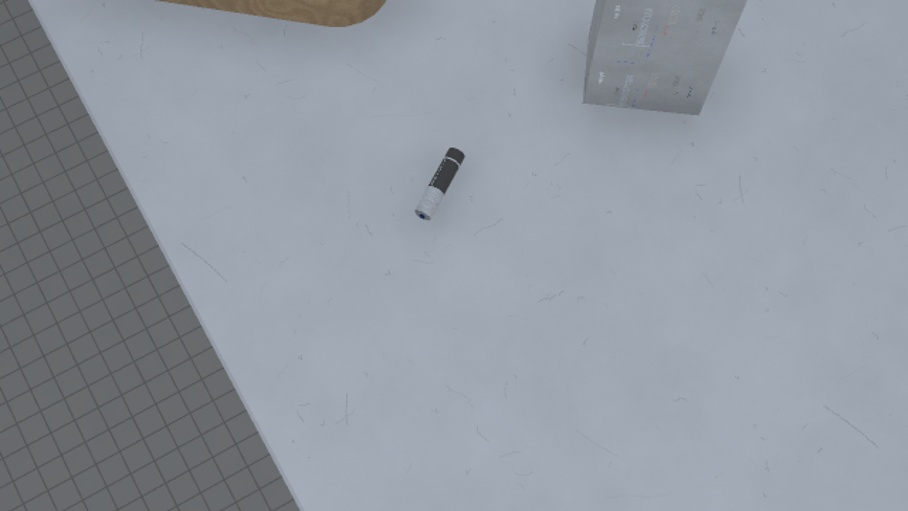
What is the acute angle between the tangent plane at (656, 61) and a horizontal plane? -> 90°
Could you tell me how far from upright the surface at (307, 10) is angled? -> 0°
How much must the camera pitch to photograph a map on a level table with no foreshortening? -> 21°
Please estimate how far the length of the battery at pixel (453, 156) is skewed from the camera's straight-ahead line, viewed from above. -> 25°
